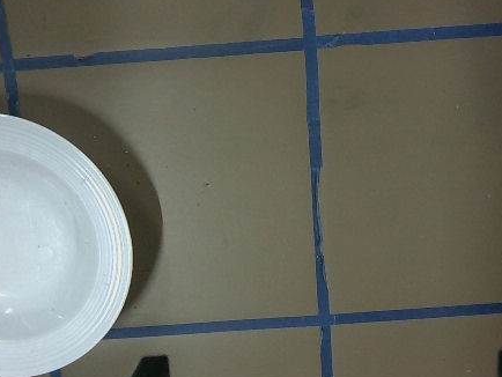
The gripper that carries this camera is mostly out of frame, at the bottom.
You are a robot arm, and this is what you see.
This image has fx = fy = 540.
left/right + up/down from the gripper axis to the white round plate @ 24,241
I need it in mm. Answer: Move the gripper 238 mm left and 34 mm down.
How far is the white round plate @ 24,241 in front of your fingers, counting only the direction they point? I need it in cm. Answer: Looks like 29.3 cm.
